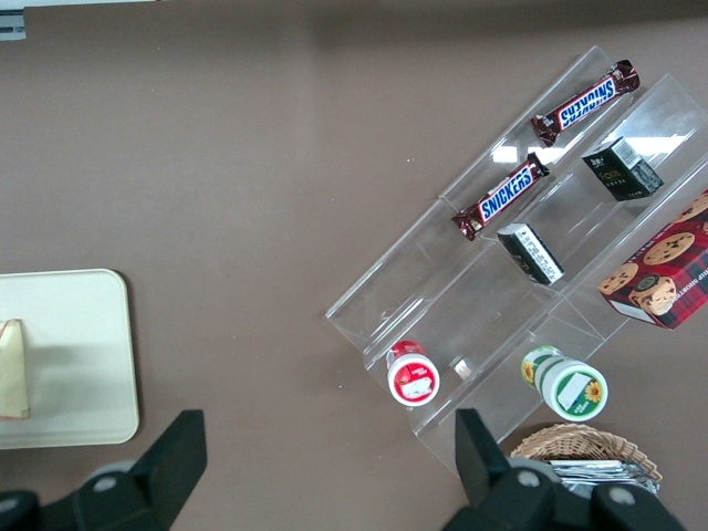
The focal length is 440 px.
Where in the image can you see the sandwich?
(12, 371)

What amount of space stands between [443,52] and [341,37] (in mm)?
140

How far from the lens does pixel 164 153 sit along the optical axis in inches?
23.85

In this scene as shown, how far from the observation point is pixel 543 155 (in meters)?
0.60

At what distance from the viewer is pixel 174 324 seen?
2.044 ft

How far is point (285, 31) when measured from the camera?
0.59m

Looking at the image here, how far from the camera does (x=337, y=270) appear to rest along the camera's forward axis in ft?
2.04

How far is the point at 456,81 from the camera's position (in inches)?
23.86

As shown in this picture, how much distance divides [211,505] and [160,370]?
21.2 cm

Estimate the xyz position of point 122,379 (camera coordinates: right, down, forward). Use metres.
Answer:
(-0.338, 0.167, 0.626)

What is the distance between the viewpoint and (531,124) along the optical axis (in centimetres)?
58.9

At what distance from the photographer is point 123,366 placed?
62.4 centimetres

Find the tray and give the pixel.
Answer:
(77, 366)

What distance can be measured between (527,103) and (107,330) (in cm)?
66.4

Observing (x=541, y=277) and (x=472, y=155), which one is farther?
(x=472, y=155)

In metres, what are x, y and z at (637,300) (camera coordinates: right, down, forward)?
(0.262, 0.036, 0.419)

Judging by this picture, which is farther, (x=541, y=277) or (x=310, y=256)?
(x=310, y=256)

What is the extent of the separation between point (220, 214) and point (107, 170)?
0.533ft
